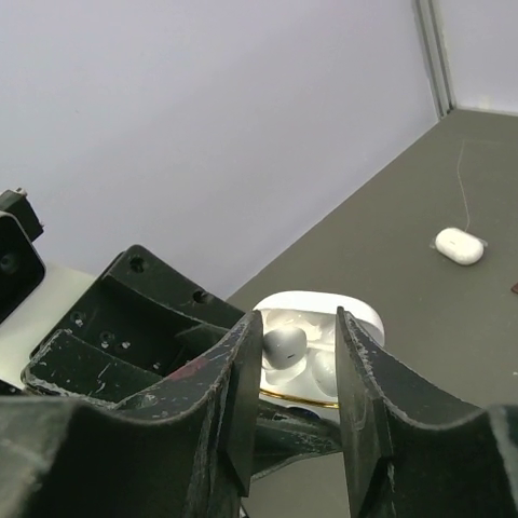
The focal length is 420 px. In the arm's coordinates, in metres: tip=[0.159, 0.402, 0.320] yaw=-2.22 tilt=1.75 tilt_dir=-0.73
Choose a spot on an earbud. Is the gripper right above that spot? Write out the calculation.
Earbud: at (324, 362)
Where the gripper would land: (311, 339)
Gap right in the image ≈ 0.002 m
Gap up in the image ≈ -0.007 m
Image right, in the arm's axes = (cos(yaw), sin(yaw)) = (cos(-2.22), sin(-2.22)) = (-0.605, -0.797)
Image up, in the arm's axes = (-sin(yaw), cos(yaw)) = (0.797, -0.605)
Move = gap right * image right + gap up * image up = 0.002 * (-0.605, -0.797) + (-0.007) * (0.797, -0.605) = (-0.007, 0.003) m
New position = tip + move = (0.159, 0.402) + (-0.007, 0.003) = (0.152, 0.405) m
Length of the move = sqrt((-0.007)^2 + 0.003^2) = 0.008 m
Lined up (within 0.02 m)? 0.008 < 0.02, so yes
